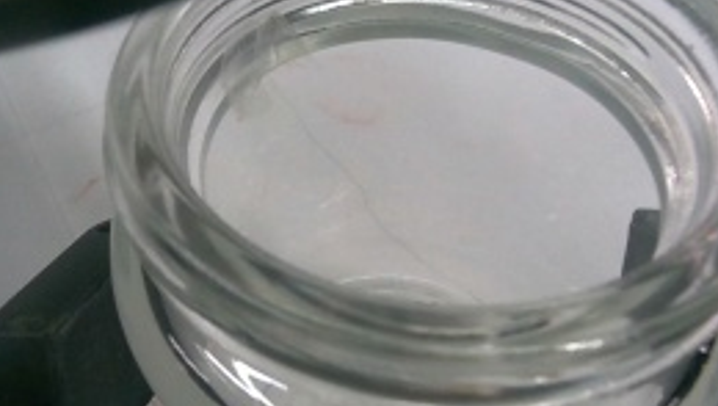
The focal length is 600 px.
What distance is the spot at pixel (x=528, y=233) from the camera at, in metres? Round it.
0.20

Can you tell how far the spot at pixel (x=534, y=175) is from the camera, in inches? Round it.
8

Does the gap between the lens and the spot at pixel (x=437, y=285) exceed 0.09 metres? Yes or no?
Yes.

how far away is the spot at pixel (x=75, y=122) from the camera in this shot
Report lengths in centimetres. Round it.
23

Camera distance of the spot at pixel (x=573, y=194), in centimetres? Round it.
21

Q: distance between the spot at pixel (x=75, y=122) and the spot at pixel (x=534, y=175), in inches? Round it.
7

